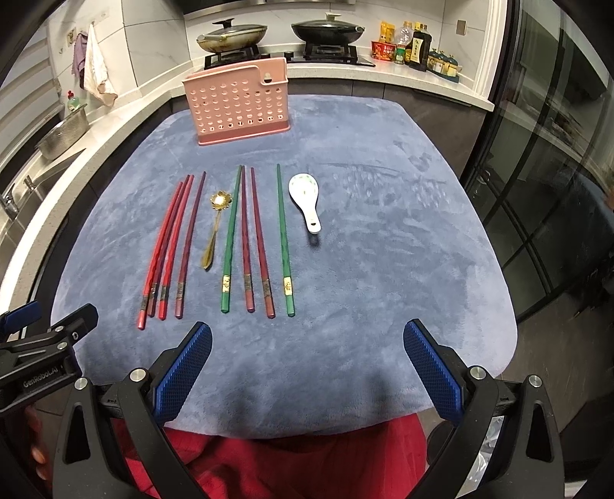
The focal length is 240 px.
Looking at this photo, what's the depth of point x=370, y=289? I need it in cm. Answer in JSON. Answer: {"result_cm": 23.6}
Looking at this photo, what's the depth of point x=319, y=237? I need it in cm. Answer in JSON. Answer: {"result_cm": 27.4}
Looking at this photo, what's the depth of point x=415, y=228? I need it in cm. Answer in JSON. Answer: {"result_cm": 28.1}
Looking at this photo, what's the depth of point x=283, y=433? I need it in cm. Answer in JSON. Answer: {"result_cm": 16.3}
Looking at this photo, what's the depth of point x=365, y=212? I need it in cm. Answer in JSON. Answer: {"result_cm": 29.5}
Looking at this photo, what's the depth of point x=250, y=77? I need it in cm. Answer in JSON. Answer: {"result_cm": 30.9}
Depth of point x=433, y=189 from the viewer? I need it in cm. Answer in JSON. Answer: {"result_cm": 32.7}
